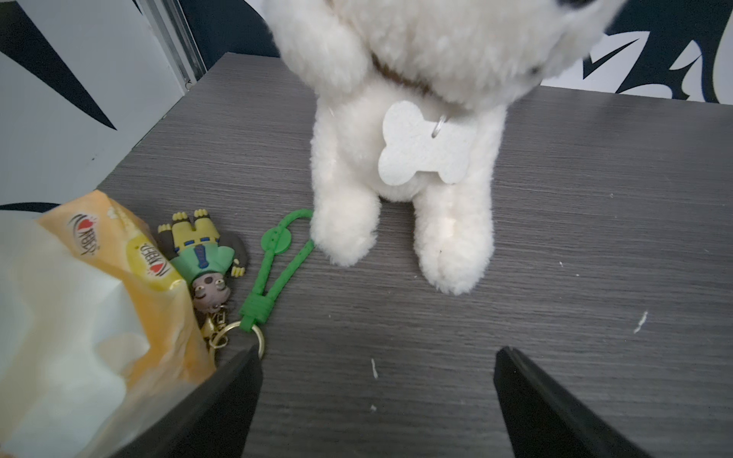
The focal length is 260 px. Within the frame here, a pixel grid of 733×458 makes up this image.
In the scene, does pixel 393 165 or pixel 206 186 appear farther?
pixel 206 186

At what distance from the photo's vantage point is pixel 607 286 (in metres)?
0.193

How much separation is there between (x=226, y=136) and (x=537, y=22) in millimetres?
292

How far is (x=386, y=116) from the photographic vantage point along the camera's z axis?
0.118m

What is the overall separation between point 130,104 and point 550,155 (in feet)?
1.743

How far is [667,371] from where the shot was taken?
6.30 inches

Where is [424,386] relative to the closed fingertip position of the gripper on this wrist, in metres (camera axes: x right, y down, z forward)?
(0.030, 0.038, 0.051)

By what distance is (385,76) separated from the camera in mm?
122

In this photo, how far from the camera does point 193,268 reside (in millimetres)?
163

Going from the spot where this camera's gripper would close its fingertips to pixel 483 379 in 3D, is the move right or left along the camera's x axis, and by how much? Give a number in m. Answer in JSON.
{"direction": "right", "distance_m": 0.065}

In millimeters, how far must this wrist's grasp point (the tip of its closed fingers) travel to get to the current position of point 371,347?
65

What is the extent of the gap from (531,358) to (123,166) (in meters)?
0.369

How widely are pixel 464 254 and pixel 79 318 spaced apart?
18.9 centimetres

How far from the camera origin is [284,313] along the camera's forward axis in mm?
166

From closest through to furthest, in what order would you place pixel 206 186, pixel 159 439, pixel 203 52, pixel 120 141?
1. pixel 159 439
2. pixel 206 186
3. pixel 120 141
4. pixel 203 52

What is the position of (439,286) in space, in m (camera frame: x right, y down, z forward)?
(0.046, 0.041, 0.175)

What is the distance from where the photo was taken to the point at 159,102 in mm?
380

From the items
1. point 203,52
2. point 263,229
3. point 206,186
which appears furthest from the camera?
point 203,52

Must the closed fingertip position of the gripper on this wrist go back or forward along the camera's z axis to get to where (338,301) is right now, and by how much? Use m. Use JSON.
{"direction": "forward", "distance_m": 0.078}

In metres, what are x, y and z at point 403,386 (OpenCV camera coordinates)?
(0.018, 0.088, 0.146)

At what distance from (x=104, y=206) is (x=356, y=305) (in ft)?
0.560

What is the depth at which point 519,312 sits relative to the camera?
177mm

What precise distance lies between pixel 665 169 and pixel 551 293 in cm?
24.7

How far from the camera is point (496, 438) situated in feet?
0.442

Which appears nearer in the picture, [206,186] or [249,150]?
[206,186]

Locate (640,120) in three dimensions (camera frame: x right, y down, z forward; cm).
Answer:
(37.7, -13.3, 35.9)

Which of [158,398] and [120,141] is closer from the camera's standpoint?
[158,398]
